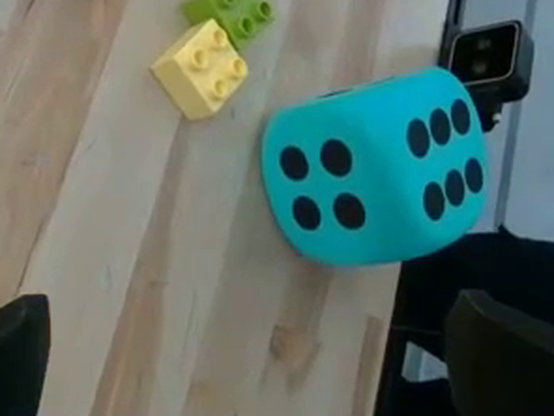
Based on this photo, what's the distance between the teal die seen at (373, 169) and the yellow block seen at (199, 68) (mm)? Measured point to point, the teal die seen at (373, 169) and the yellow block seen at (199, 68) are 87mm apart.
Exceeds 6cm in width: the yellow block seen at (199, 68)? Nope.
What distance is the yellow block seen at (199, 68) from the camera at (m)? Measured from the camera, the yellow block seen at (199, 68) is 0.264m away.
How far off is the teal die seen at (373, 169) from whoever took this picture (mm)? The teal die seen at (373, 169) lies at roughly 259mm from the camera.
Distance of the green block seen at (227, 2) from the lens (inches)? Relative to the camera, the green block seen at (227, 2) sits at a depth of 10.8in.
